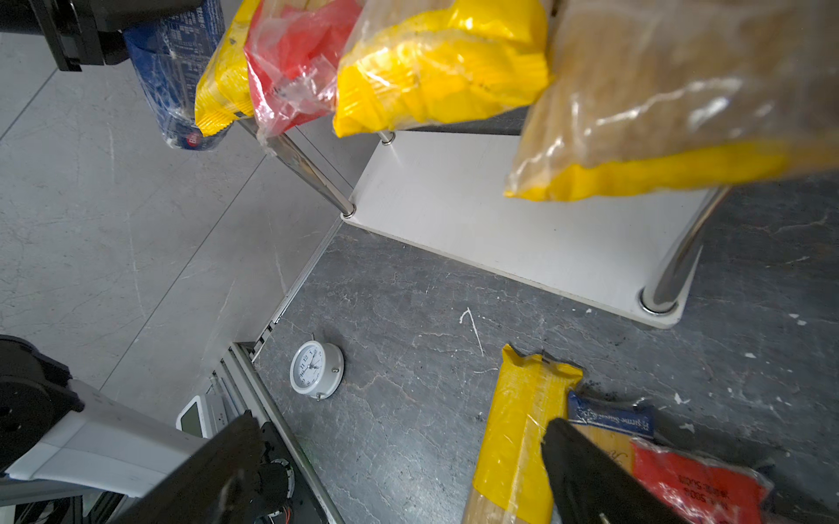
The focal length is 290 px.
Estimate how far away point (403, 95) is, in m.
0.09
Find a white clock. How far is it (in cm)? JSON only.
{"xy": [319, 359], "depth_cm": 49.4}
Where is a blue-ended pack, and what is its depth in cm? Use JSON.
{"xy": [173, 44], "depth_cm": 20.6}
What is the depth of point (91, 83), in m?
0.39
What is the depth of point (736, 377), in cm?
28.9
